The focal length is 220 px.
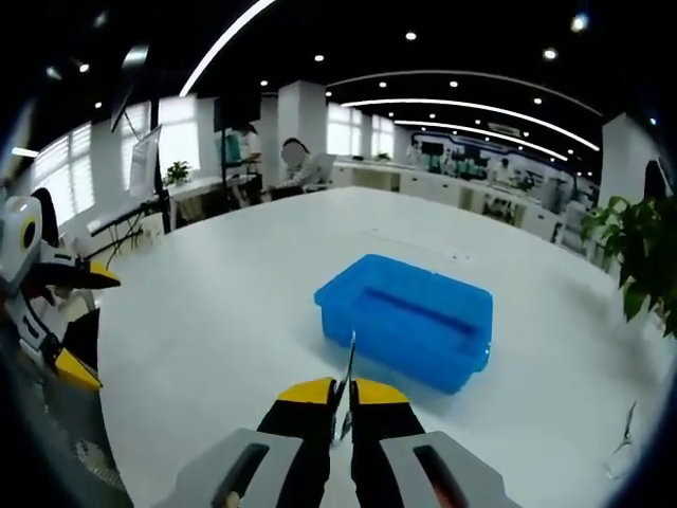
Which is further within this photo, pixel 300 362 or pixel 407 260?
pixel 407 260

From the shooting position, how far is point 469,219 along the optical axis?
698 mm

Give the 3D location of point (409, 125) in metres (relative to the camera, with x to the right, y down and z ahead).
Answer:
(1.916, -4.088, 5.075)

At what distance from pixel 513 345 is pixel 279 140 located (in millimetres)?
4711

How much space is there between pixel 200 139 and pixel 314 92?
2411mm

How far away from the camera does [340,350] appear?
21.6cm

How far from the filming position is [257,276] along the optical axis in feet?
1.091

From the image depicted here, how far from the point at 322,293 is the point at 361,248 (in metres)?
0.233

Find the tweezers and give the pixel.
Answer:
[347, 383]

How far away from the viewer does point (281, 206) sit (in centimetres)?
71.8

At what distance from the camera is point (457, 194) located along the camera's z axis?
84.56 inches

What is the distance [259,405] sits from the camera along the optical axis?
15.5cm

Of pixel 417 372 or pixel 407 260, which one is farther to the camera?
pixel 407 260

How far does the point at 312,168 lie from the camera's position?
2.127m

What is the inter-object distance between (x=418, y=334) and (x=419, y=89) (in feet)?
16.900

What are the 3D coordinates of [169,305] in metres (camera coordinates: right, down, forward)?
(-0.251, 0.049, 0.255)

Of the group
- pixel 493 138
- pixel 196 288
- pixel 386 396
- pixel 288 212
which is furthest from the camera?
pixel 493 138

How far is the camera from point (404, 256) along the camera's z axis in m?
0.408
